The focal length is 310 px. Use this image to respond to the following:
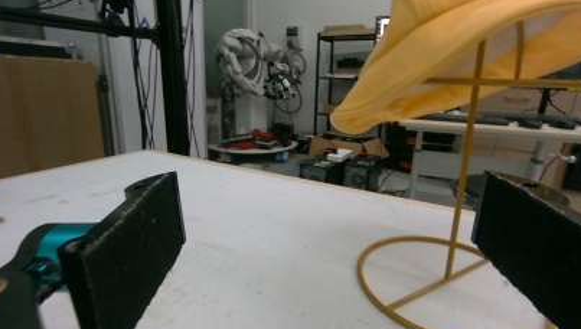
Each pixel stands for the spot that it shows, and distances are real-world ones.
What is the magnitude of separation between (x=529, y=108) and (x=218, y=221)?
2.364 meters

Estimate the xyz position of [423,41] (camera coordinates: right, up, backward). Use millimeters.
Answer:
(79, 73, -185)

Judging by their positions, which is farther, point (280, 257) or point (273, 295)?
point (280, 257)

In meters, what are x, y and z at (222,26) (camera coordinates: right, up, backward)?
(-0.730, 1.483, -3.381)

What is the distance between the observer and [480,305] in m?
0.255

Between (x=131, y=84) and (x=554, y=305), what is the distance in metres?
2.090

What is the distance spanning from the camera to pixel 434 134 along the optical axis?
255.9 centimetres

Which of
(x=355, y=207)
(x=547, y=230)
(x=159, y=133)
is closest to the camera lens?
(x=547, y=230)

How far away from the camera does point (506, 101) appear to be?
6.826 ft

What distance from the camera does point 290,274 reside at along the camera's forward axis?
11.51 inches

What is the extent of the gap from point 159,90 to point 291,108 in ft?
7.161

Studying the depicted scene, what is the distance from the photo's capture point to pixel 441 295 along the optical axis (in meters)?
0.267

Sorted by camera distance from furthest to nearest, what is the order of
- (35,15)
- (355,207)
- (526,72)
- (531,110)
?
1. (531,110)
2. (35,15)
3. (355,207)
4. (526,72)

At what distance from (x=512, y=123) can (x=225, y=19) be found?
2984 millimetres

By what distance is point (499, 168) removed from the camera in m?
1.607

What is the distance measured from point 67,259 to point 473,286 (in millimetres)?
319

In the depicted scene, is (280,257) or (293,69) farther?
(293,69)

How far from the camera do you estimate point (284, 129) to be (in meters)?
3.370

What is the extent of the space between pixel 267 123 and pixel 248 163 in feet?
2.173

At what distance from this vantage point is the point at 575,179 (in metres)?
1.946

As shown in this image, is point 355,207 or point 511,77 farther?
point 355,207

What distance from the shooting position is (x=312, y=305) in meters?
0.253

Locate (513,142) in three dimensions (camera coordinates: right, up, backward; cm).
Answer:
(140.7, 14.1, -194.5)
